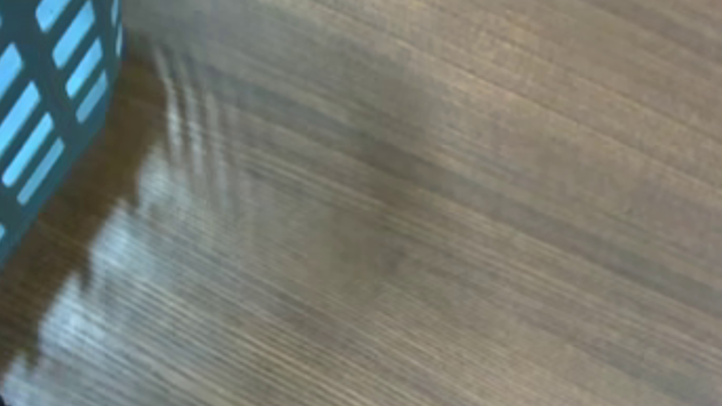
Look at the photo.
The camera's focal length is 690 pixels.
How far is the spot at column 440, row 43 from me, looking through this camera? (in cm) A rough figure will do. 35 cm
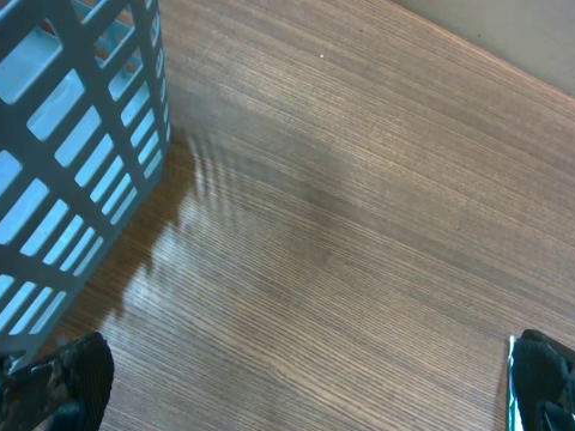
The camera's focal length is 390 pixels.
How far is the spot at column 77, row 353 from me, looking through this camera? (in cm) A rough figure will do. 8 cm
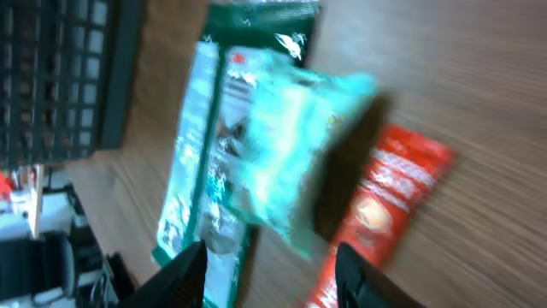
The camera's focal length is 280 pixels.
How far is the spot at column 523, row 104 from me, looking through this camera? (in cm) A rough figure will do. 12 cm
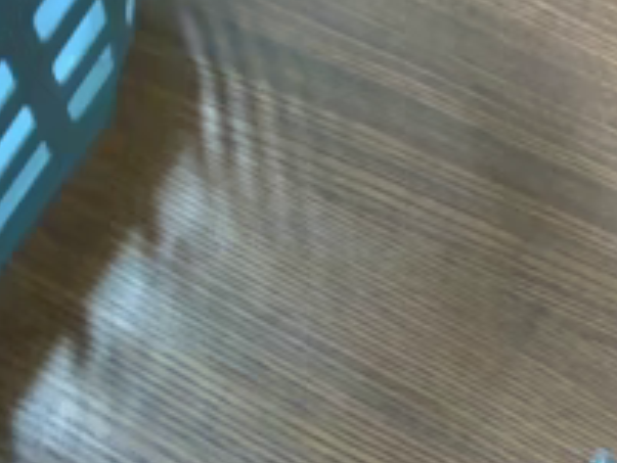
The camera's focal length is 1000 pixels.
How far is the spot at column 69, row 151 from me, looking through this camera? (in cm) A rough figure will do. 29 cm
